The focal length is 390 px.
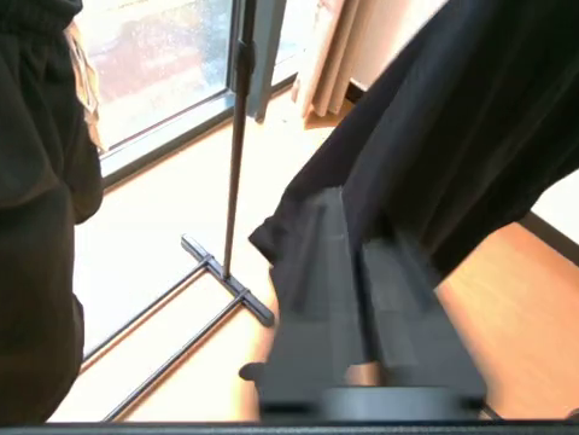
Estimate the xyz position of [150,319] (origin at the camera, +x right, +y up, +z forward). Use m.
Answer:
(-0.384, -0.282, 1.114)

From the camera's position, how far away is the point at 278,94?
1.759 meters

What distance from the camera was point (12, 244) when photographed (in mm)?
263

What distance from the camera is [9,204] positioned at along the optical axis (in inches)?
9.99

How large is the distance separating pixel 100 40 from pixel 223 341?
0.898 m

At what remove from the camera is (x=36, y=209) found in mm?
283

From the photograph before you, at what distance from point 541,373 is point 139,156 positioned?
4.932 feet

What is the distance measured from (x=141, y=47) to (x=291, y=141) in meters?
0.631

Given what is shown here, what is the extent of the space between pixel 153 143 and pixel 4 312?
1.217 meters

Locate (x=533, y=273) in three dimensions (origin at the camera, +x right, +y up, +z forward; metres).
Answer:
(0.920, -0.211, 1.404)

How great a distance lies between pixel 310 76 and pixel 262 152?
13.56 inches

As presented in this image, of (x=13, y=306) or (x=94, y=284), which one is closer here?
(x=13, y=306)

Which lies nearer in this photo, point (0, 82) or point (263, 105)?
point (0, 82)

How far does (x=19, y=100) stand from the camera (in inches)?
10.26

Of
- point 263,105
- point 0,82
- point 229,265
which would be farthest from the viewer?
point 263,105

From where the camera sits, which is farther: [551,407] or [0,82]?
[551,407]

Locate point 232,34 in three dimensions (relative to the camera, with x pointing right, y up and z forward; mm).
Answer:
(-203, 658, 1420)

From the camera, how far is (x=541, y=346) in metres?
1.242

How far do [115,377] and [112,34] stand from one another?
0.922m

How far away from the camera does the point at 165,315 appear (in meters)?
1.126

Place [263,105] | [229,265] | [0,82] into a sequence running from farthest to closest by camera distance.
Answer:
[263,105] > [229,265] > [0,82]

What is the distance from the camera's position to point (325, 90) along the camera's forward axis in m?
1.556

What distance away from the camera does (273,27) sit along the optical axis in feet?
4.315
